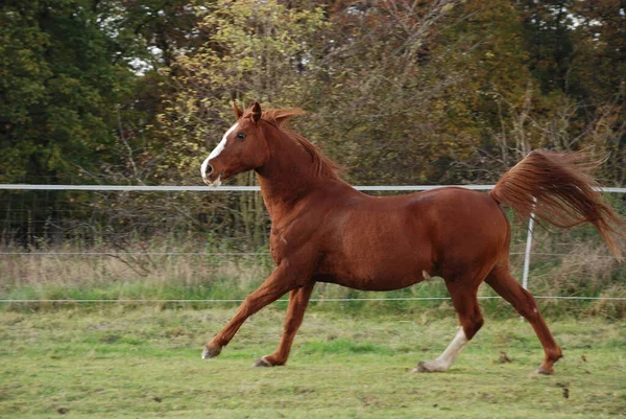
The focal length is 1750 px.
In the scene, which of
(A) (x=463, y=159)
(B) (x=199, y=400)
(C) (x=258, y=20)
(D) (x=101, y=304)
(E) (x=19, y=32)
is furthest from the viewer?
(E) (x=19, y=32)

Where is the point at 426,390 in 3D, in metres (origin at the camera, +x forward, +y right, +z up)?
(11.66, 0.76, -1.21)

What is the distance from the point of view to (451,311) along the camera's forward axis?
721 inches

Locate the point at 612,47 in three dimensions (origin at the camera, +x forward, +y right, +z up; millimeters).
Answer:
(43344, 7447, 4015)

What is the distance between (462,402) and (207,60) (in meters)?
15.0

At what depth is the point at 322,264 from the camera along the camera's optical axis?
1295cm

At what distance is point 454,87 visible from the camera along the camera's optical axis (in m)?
29.2

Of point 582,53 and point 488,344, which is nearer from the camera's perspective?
point 488,344

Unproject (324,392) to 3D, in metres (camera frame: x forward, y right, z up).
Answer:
(11.53, 0.08, -1.21)

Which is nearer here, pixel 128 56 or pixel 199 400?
pixel 199 400

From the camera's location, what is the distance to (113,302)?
18.5 m

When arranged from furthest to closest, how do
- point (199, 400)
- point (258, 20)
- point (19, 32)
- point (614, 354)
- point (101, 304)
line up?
1. point (19, 32)
2. point (258, 20)
3. point (101, 304)
4. point (614, 354)
5. point (199, 400)

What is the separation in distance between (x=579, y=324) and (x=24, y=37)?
82.6ft

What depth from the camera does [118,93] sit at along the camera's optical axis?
42.9 meters

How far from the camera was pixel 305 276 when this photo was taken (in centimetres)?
1284

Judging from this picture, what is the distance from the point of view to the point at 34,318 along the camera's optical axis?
17.6m

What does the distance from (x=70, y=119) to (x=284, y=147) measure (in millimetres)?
27242

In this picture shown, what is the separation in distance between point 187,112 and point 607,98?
18805mm

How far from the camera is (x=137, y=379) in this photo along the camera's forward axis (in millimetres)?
12273

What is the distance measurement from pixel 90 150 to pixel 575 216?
28173 millimetres

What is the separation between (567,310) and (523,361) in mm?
4207

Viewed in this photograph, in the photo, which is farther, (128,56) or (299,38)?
(128,56)

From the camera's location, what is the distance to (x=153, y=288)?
18797 millimetres
